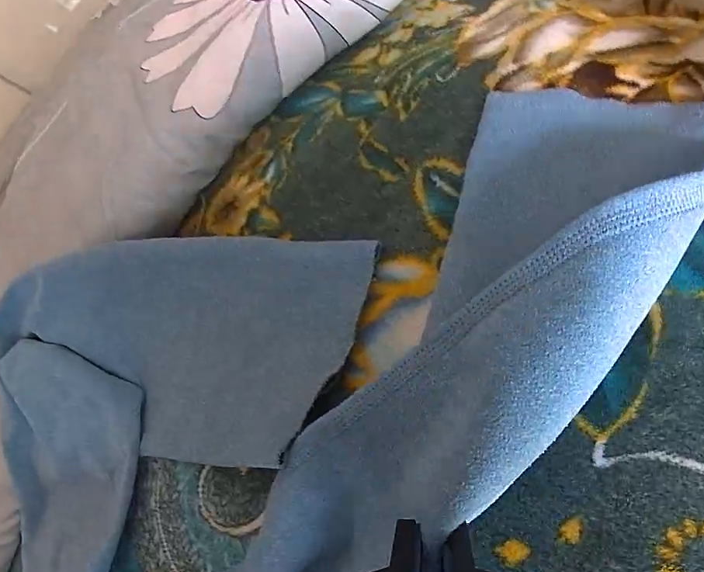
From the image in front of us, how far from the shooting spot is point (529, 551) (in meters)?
0.120

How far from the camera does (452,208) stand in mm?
184

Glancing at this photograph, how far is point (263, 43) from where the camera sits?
0.781 ft

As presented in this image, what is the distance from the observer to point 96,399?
0.814 ft

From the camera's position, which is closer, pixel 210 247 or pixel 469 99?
pixel 469 99

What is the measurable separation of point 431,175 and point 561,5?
125 mm

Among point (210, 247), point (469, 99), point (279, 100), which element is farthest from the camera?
point (279, 100)

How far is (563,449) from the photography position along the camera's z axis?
12.8cm

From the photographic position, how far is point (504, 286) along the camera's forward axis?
13.2 centimetres

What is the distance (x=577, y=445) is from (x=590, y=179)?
92 millimetres

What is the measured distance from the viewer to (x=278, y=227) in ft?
0.776

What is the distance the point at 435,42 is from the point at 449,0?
4.3 cm

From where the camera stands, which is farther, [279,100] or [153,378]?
[279,100]

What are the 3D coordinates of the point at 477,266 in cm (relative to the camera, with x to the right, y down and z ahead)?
(4.3, -0.7, 16.1)

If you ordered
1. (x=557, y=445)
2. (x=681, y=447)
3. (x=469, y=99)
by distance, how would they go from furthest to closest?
(x=469, y=99), (x=557, y=445), (x=681, y=447)

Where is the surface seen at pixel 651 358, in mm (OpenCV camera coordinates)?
(90, 18, 123)

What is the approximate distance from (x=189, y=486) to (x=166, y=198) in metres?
0.162

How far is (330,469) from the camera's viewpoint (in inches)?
5.99

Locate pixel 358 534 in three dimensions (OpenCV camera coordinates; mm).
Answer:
(1, 82, 143)

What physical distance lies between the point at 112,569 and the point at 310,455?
7.72 inches

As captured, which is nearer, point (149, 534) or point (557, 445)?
point (557, 445)

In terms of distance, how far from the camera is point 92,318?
0.819ft

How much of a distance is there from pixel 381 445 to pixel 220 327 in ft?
0.350
